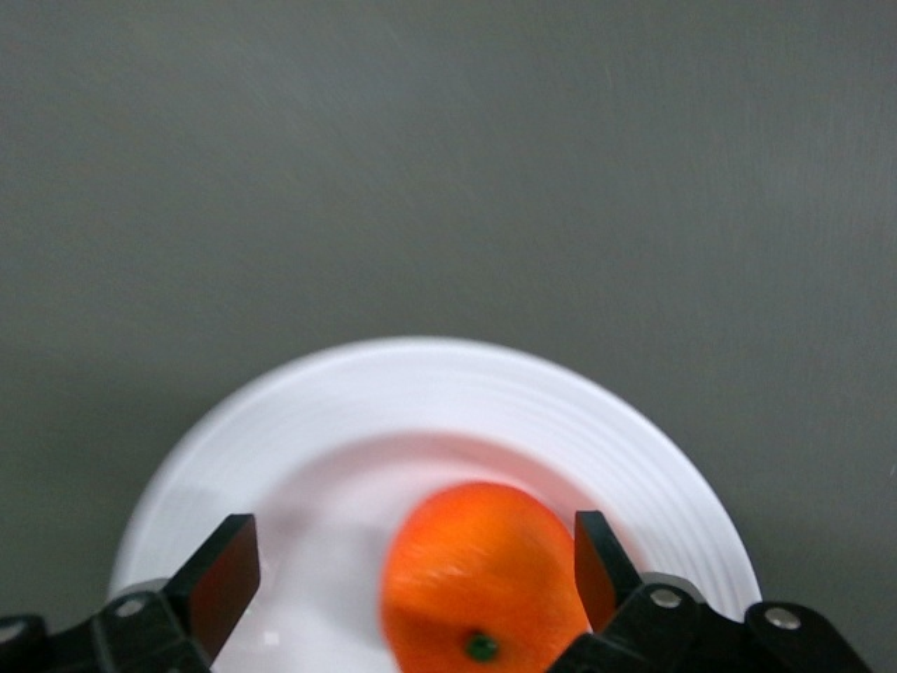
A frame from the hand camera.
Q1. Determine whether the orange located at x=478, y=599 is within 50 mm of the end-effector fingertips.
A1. Yes.

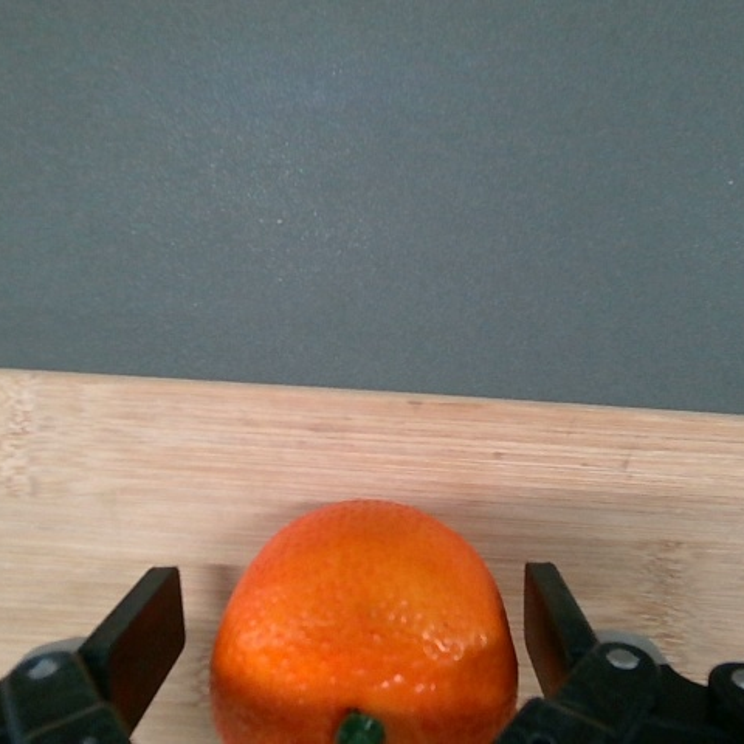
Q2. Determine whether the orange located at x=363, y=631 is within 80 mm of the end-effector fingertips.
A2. Yes.

